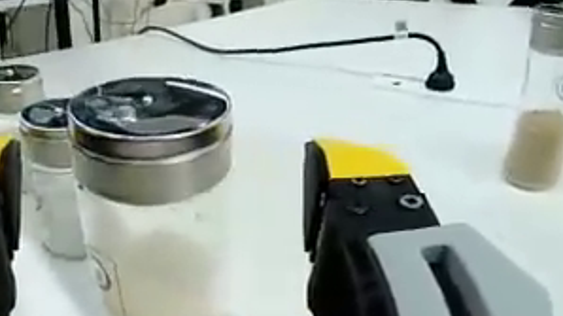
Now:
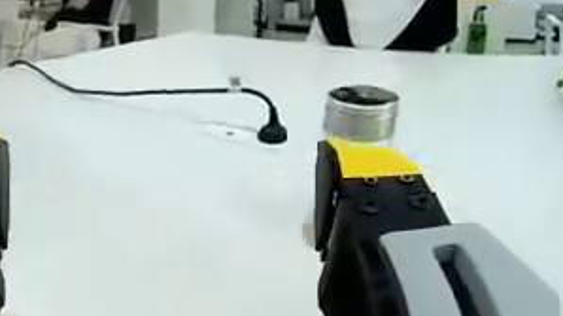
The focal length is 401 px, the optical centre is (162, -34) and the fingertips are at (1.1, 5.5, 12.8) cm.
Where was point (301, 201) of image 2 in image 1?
[484, 150]
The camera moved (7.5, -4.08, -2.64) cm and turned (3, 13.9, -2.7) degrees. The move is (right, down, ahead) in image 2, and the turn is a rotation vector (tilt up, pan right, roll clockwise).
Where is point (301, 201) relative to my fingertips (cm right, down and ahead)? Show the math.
In image 1: (484, 150)
Lens distortion: too large to triangulate
Estimated depth ~ 30.1 cm
Right of the camera ~ 12.6 cm
Down from the camera ~ 21.3 cm
Offset = (right, down, depth) - fingertips = (12.6, 21.3, 30.1) - (1.1, 5.5, 12.8) = (11.5, 15.8, 17.3) cm
Between the fingers? no
